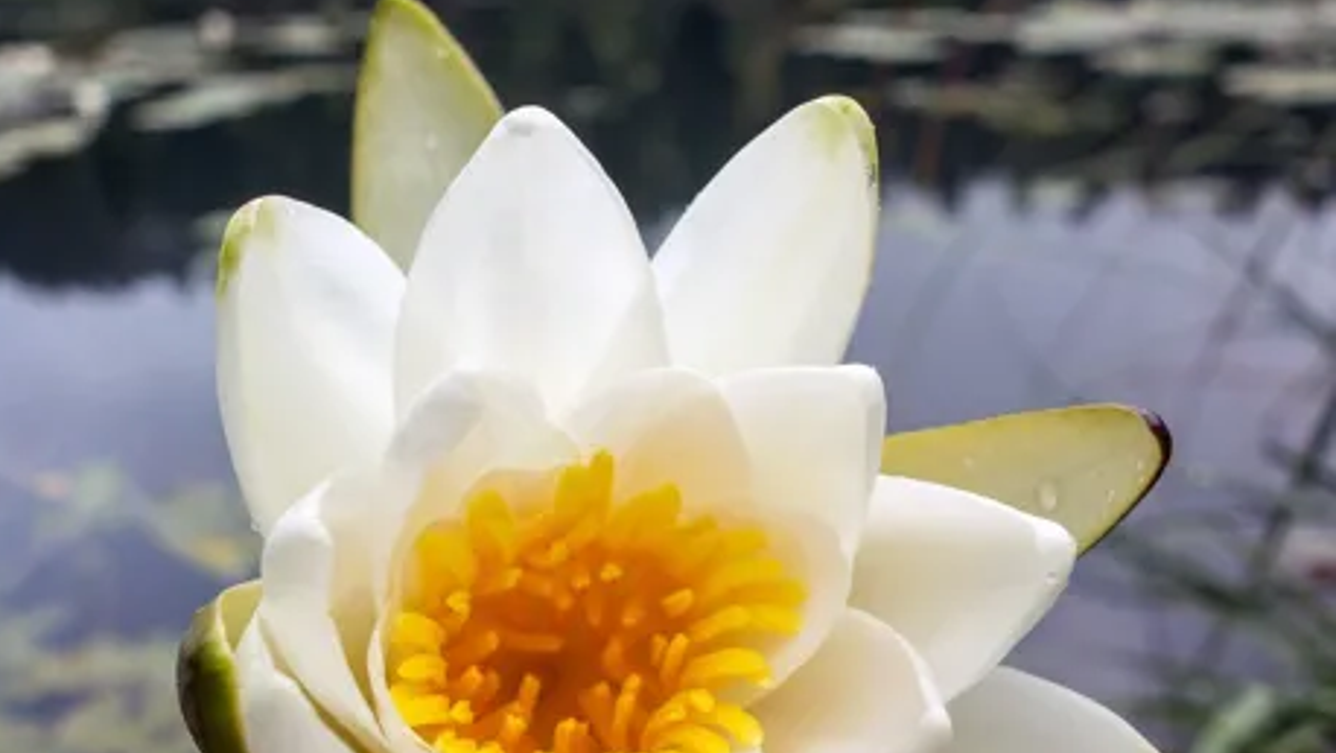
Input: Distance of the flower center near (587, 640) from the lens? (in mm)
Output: approximately 242 millimetres
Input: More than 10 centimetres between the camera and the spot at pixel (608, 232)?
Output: yes
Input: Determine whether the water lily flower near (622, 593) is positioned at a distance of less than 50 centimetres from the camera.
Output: yes
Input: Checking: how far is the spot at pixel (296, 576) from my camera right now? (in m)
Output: approximately 0.215 metres
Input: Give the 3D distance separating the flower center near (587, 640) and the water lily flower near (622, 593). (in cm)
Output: approximately 0.7 centimetres
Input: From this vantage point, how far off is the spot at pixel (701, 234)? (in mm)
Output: approximately 246 millimetres
